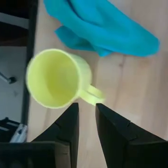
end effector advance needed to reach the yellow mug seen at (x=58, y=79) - 18.2 cm.
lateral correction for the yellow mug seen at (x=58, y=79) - Left.
